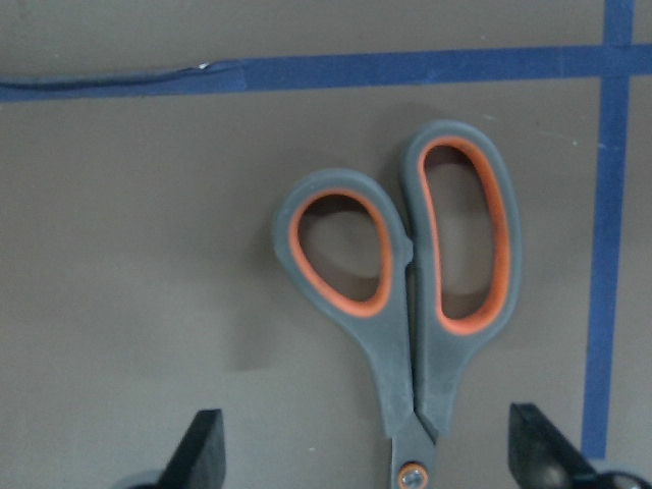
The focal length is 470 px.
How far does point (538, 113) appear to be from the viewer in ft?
0.506

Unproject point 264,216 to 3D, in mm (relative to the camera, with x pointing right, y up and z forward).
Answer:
(-21, 10, 154)

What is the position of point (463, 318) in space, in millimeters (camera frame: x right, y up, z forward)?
(47, -25, 163)

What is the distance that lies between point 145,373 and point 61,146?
79mm

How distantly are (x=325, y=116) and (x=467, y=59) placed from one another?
4.8 centimetres

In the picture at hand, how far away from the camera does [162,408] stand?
0.164 metres

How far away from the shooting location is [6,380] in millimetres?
158

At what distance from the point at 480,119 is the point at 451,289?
0.057 meters

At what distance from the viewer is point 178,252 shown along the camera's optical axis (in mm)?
155

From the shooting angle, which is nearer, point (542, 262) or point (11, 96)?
point (11, 96)

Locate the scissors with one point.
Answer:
[391, 328]

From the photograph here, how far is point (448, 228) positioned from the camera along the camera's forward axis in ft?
0.522

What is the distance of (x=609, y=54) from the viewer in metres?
0.152

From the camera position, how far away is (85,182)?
0.149 metres

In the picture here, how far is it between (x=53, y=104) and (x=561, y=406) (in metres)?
0.201

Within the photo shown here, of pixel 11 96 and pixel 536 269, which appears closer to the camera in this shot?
pixel 11 96

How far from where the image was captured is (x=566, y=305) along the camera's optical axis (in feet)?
0.546
